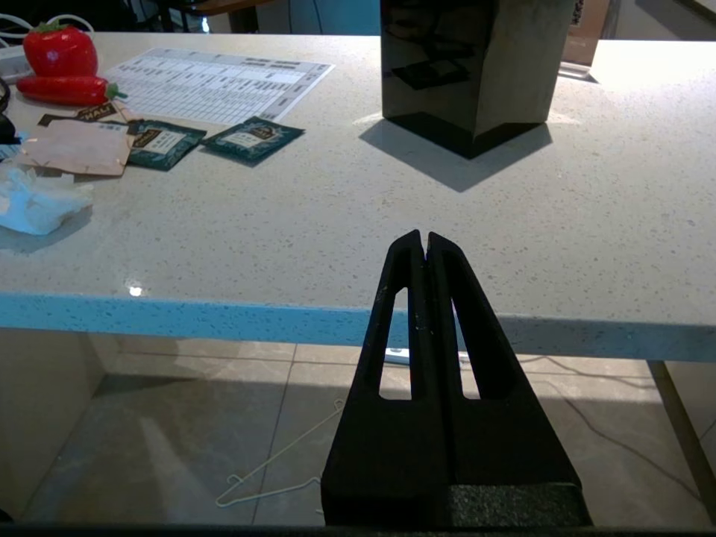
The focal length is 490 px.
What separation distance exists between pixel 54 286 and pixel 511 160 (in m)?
0.419

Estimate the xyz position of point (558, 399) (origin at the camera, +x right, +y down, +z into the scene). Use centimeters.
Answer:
(52.8, 34.7, 124.9)

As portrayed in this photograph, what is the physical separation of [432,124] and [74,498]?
3.925 feet

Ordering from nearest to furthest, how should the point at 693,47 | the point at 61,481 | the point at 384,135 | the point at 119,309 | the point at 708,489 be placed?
the point at 119,309
the point at 384,135
the point at 693,47
the point at 708,489
the point at 61,481

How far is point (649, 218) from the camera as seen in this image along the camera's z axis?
0.407 m

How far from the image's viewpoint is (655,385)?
1.254 m

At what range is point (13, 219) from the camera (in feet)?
1.323

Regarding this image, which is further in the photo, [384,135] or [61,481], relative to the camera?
[61,481]

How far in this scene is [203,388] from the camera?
1.334m

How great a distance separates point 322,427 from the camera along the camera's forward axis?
4.048 ft

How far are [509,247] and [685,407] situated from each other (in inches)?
41.86

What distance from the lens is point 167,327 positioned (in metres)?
0.370

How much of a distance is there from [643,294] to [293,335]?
0.256 meters

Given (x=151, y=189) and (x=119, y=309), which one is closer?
(x=119, y=309)

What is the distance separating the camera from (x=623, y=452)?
113.1 cm

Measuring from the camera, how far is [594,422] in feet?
3.913

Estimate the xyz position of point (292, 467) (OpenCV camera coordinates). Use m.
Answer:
(-0.158, 0.478, 1.161)

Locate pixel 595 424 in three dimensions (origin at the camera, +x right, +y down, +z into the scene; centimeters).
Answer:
(60.1, 39.5, 118.9)

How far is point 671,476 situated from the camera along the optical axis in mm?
1083

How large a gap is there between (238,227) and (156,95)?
33.0 cm

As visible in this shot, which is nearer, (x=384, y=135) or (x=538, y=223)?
(x=538, y=223)

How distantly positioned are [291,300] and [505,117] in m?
0.301

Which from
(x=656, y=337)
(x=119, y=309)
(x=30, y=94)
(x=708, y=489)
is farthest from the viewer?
(x=708, y=489)
